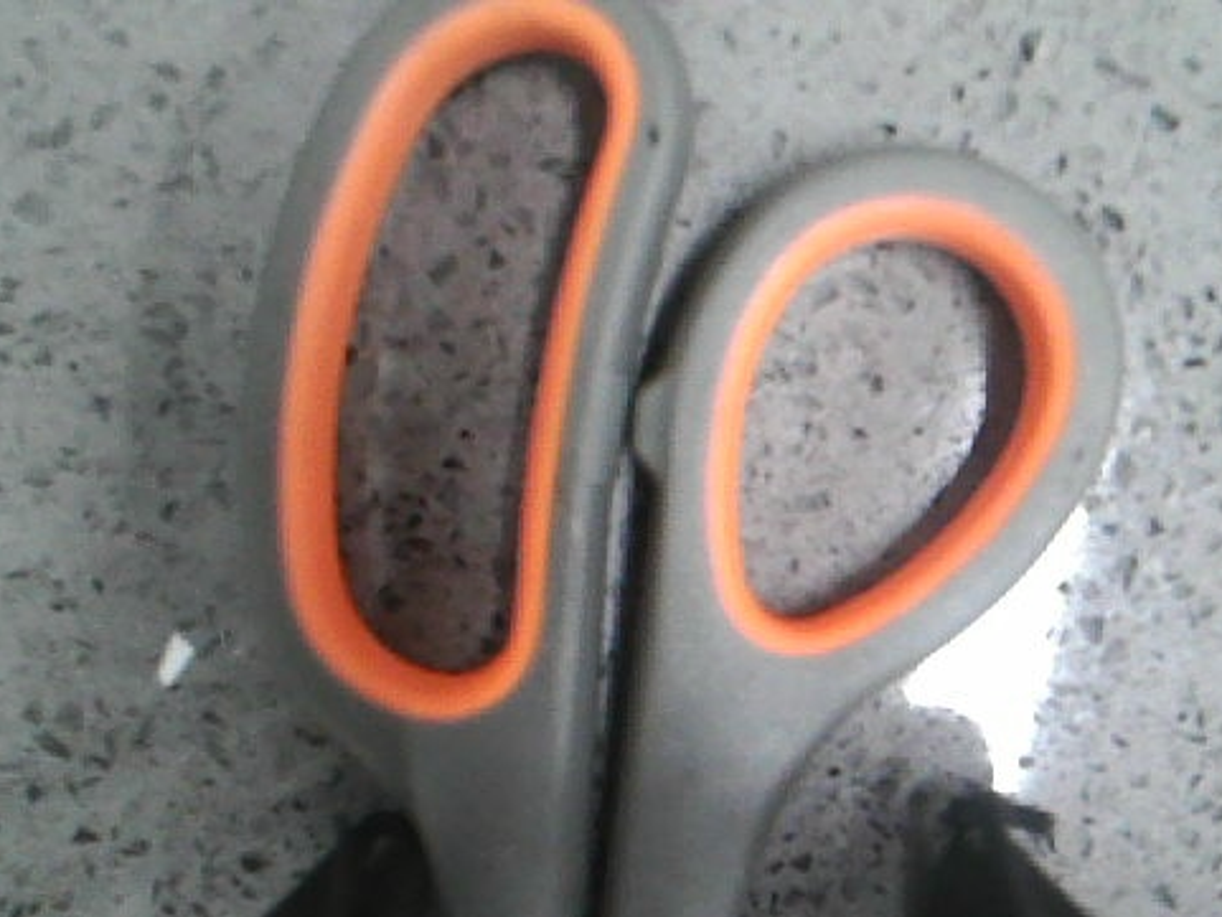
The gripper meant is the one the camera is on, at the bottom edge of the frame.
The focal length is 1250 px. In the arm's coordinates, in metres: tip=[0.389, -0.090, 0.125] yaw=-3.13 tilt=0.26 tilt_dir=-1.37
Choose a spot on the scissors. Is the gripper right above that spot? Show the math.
Scissors: at (611, 765)
Where the gripper would land: (680, 911)
Offset right in the image ≈ -0.008 m
Offset up in the image ≈ 0.013 m
Image right, in the arm's axes = (cos(yaw), sin(yaw)) = (cos(-3.13), sin(-3.13)) = (-1.000, -0.012)
Image up, in the arm's axes = (-sin(yaw), cos(yaw)) = (0.012, -1.000)
Move = offset right × image right + offset up × image up = -0.008 × (-1.000, -0.012) + 0.013 × (0.012, -1.000) = (0.008, -0.013) m
New position = tip + move = (0.389, -0.090) + (0.008, -0.013) = (0.397, -0.103) m
Distance to move = √(0.008² + (-0.013)²) = 0.015 m
Lined up (within 0.02 m)? 0.015 < 0.02, so yes
